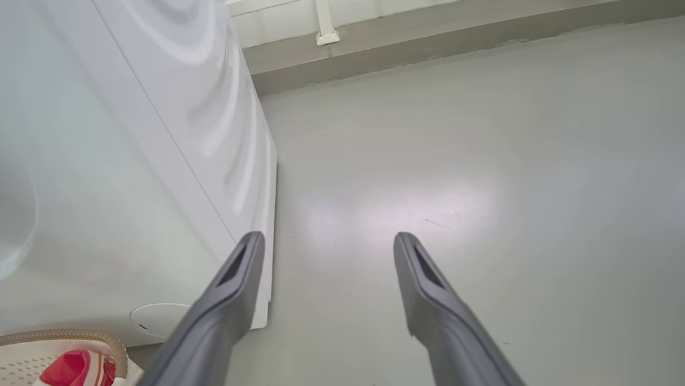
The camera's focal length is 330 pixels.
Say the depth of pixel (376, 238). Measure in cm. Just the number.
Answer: 54.5
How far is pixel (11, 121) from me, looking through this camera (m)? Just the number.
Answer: 0.193
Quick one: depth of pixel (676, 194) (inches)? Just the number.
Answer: 20.3
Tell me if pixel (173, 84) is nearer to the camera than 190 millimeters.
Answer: No
